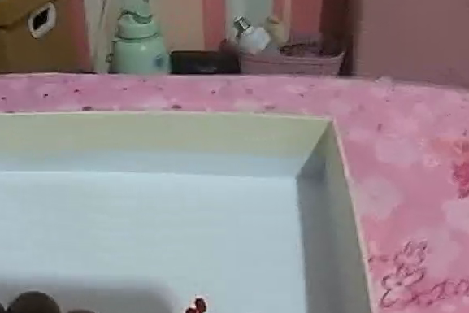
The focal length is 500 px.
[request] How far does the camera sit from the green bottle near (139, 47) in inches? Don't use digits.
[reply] thirty-six inches
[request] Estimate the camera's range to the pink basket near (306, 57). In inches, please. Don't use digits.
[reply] thirty-five inches
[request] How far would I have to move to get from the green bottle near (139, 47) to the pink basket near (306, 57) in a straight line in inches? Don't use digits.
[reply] twelve inches
